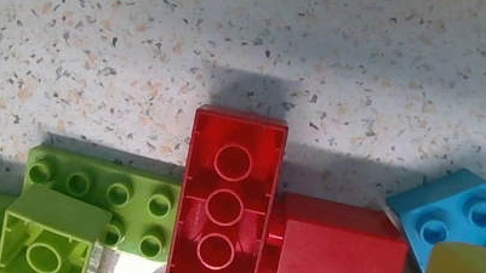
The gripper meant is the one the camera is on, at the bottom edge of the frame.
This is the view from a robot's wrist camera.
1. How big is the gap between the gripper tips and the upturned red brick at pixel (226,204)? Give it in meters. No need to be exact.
0.07
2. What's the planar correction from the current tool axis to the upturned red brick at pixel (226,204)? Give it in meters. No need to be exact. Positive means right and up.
[0.01, -0.04]
